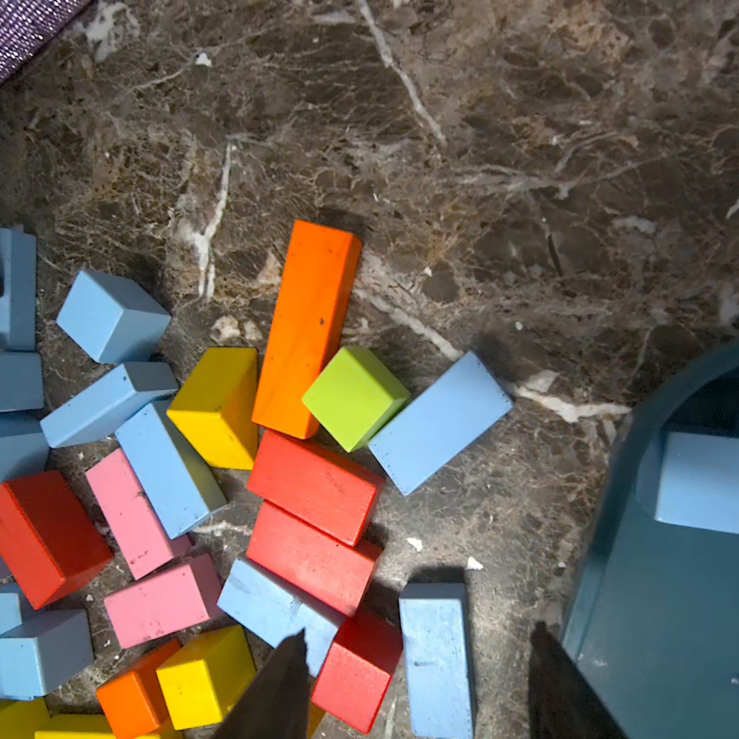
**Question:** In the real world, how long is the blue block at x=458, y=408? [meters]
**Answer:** 0.059 m

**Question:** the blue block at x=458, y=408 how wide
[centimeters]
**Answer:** 2.8 cm

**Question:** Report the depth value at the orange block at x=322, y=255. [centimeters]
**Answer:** 19.4 cm

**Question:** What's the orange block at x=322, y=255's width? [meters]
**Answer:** 0.032 m

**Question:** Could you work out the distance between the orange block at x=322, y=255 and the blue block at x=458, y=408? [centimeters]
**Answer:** 8.7 cm

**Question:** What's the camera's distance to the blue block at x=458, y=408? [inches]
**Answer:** 7.3 in

